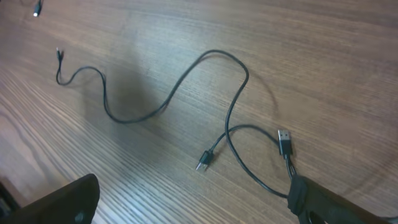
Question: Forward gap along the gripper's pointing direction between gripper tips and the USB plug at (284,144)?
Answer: Roughly 12.8cm.

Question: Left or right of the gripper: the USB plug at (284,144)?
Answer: I'd say right.

